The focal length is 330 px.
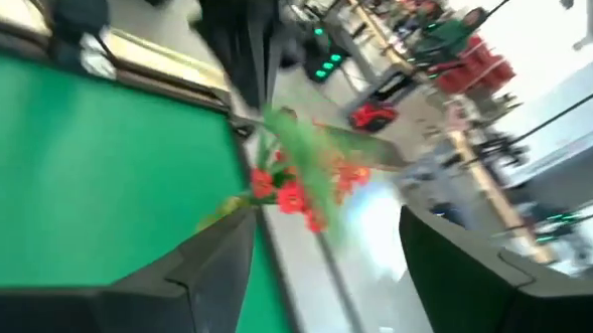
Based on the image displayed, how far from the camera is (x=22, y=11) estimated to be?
61.4cm

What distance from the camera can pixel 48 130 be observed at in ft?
1.721

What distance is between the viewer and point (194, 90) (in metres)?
0.807

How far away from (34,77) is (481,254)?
0.720m

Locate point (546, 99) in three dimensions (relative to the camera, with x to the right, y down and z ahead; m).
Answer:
(3.395, -0.917, 4.393)

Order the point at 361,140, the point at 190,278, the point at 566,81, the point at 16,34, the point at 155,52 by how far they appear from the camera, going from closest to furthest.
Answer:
the point at 190,278 < the point at 16,34 < the point at 155,52 < the point at 361,140 < the point at 566,81

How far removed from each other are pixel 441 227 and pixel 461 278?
1.4cm

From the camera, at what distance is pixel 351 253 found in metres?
2.431

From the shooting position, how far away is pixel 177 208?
1.972 feet

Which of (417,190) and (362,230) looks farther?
(417,190)

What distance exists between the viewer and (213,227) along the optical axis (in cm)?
8.6

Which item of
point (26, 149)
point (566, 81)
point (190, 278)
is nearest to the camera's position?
point (190, 278)

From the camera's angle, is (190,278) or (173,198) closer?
(190,278)

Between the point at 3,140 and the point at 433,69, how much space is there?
388.9 cm

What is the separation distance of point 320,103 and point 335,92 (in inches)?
17.49

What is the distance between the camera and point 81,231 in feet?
1.546

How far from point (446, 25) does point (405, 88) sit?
0.754 m

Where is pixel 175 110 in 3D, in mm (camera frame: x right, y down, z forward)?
(-276, -129, 741)

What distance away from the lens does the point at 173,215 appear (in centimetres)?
58.8

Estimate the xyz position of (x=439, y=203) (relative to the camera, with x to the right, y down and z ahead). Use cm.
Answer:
(152.0, 39.5, 345.4)

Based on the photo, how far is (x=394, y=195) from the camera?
132.76 inches

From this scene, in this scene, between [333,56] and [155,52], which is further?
[333,56]

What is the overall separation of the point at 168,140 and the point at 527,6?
16.794 ft
